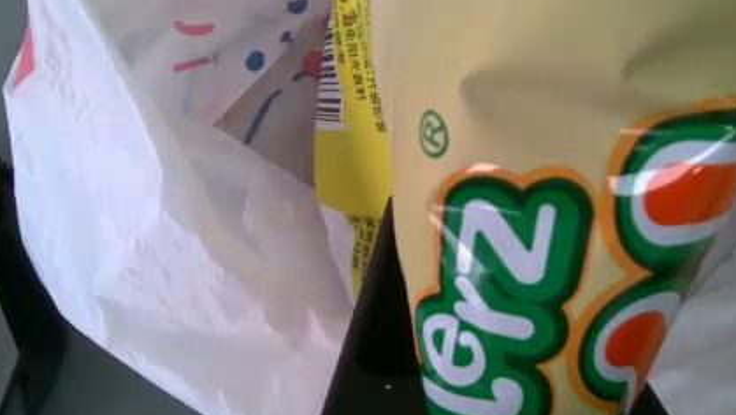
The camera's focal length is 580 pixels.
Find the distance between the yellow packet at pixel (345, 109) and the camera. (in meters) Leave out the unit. 0.118
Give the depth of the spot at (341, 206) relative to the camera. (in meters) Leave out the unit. 0.127
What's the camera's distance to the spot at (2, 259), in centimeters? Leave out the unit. 68.6
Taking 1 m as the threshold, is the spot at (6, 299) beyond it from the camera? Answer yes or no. No.
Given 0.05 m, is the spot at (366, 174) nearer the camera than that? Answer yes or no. No.
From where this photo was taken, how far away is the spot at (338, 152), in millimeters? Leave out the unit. 124
